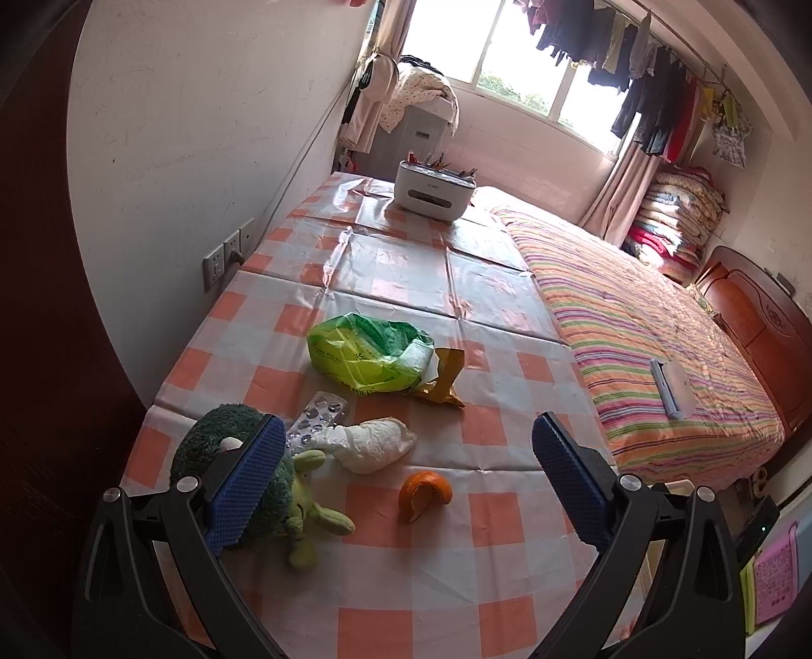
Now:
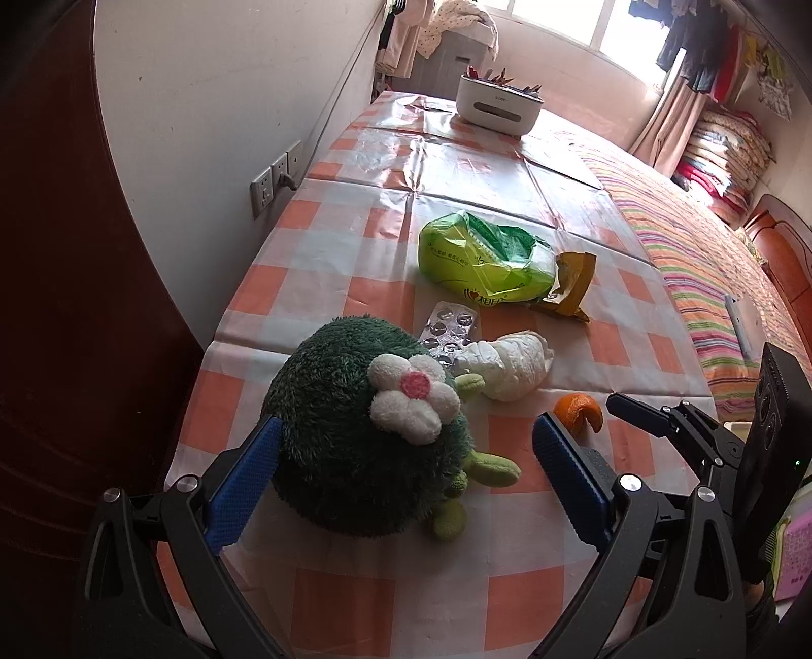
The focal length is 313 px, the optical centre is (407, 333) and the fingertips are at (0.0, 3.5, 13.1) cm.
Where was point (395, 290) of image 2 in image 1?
[289, 379]
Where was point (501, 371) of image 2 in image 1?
[346, 450]
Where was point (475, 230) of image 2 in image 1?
[361, 329]
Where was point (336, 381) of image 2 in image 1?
[205, 449]
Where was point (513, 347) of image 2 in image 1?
[362, 432]
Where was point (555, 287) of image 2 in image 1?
[431, 377]
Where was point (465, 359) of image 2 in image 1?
[316, 439]
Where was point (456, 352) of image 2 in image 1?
[316, 433]
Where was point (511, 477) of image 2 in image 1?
[347, 530]
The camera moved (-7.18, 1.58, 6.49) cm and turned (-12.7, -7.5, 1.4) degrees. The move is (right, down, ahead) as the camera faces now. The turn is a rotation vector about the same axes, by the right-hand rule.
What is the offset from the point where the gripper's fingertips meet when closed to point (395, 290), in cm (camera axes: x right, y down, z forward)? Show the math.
Match in image 1: (289, 379)
Lens distortion: too large to triangulate
Depth ≈ 26.2 cm
Right of the camera = (x − centre x) × depth ÷ focal length = (395 − 407) × 26.2 ÷ 313 = -1.0 cm
Down from the camera = (y − centre y) × depth ÷ focal length = (290 − 333) × 26.2 ÷ 313 = -3.6 cm
Offset = (right, down, depth) − fingertips = (-1.0, -3.6, 26.2) − (0.0, 3.5, 13.1) = (-1.0, -7.1, 13.1) cm
Between the fingers? no
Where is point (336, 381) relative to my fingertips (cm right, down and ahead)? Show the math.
Match in image 1: (205, 449)
Lens distortion: too large to triangulate
Depth ≈ 11.4 cm
Right of the camera = (x − centre x) × depth ÷ focal length = (336 − 407) × 11.4 ÷ 313 = -2.6 cm
Down from the camera = (y − centre y) × depth ÷ focal length = (381 − 333) × 11.4 ÷ 313 = 1.7 cm
Offset = (right, down, depth) − fingertips = (-2.6, 1.7, 11.4) − (0.0, 3.5, 13.1) = (-2.6, -1.8, -1.7) cm
Between the fingers? no
